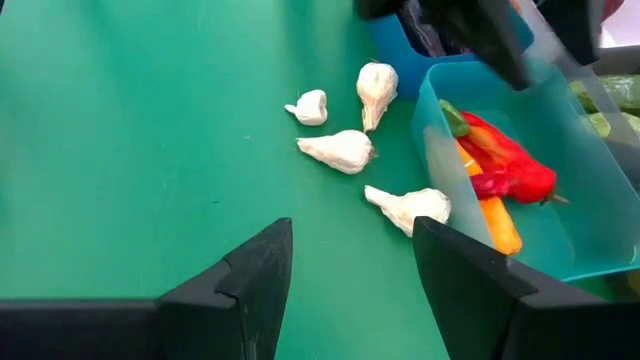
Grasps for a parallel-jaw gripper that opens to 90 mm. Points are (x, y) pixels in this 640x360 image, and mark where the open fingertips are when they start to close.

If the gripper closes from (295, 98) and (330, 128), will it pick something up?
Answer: Yes

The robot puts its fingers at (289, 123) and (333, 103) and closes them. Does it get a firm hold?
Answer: Yes

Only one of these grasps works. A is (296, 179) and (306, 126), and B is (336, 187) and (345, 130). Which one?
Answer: B

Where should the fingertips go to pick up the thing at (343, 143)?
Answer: [[333, 131], [334, 184]]

